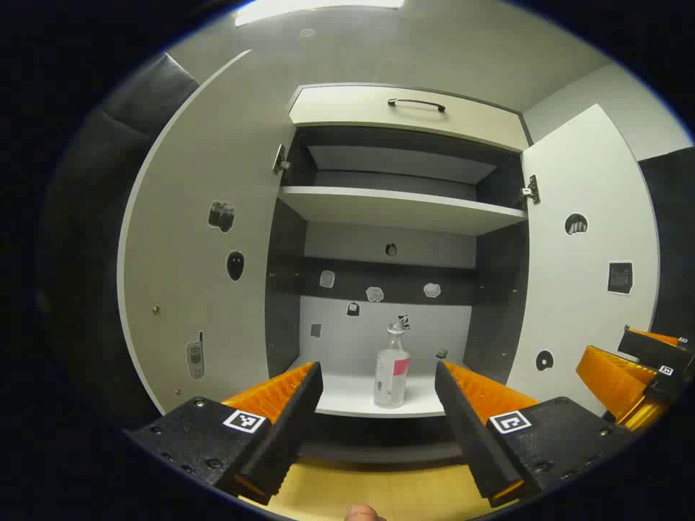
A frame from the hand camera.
[INFO] camera depth of the point at (196, 181): 173mm.
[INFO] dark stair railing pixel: Dark stair railing not visible.
[INFO] depth reading for the dark handle: 351mm.
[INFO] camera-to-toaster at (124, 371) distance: Not visible.
[INFO] the open cabinet at (399, 210) distance from lens: 442mm.
[INFO] measured depth of the point at (297, 286): 590mm.
